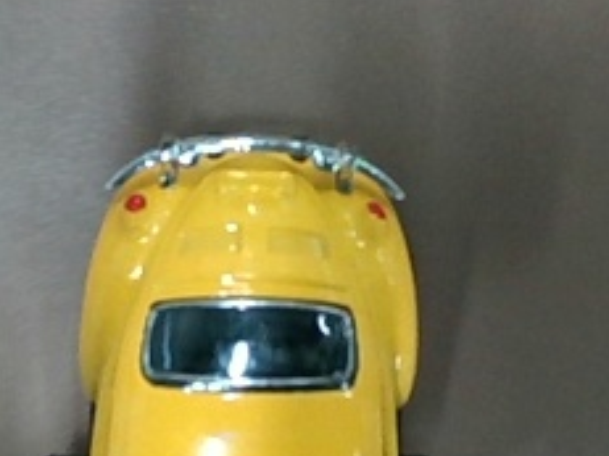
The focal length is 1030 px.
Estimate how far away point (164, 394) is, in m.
0.12
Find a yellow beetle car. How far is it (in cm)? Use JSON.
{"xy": [249, 307], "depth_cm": 12.6}
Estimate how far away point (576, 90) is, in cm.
16.8
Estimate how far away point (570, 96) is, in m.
0.17
